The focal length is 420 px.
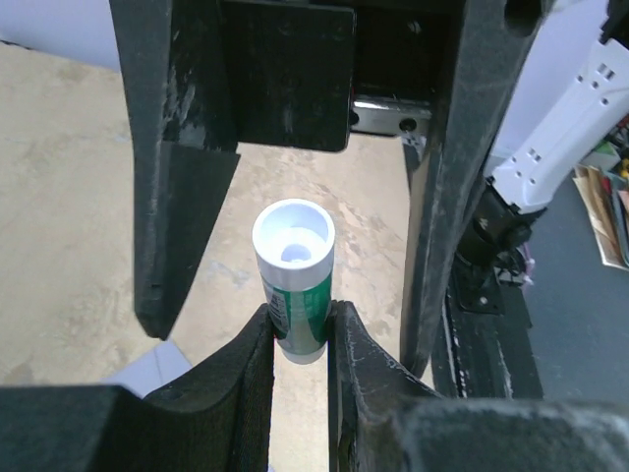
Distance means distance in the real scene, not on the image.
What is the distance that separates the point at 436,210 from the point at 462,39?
3.7 cm

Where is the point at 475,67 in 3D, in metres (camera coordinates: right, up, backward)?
(0.035, 0.037, -0.090)

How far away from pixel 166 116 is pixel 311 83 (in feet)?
0.168

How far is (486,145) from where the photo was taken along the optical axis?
0.093 meters

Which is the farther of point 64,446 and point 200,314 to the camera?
point 200,314

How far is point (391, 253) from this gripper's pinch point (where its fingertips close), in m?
0.476

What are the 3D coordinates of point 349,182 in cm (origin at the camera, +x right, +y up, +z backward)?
(5.7, 8.6, -67.7)

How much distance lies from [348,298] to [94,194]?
351mm

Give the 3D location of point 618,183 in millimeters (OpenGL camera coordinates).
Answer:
(580, 100, -772)

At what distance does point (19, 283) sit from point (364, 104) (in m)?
0.467

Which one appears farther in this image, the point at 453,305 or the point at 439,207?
the point at 453,305

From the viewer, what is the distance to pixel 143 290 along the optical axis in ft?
0.358

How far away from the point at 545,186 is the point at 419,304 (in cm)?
45.8

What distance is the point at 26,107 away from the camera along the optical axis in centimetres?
60.8

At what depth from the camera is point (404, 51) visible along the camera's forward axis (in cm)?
13.1

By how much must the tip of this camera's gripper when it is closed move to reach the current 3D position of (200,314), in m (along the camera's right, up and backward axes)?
(-0.127, -0.064, -0.339)

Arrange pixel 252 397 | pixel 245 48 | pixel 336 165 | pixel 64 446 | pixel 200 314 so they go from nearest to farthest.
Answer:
pixel 64 446
pixel 252 397
pixel 245 48
pixel 200 314
pixel 336 165

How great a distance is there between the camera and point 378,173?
0.709 metres

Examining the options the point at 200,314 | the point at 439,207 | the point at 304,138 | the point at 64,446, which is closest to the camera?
the point at 64,446

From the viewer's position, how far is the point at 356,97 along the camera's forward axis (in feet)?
0.473

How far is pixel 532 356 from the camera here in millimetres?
550

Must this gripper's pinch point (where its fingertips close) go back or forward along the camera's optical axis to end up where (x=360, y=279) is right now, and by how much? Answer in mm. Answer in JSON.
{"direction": "forward", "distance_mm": 419}

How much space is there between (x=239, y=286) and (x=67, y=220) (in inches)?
8.68

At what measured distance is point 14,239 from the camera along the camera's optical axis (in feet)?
1.601

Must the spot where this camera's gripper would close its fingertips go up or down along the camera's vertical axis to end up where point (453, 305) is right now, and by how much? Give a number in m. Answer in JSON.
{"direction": "down", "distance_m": 0.070}

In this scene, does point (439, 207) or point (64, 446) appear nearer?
point (64, 446)

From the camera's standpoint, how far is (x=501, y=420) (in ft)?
0.105
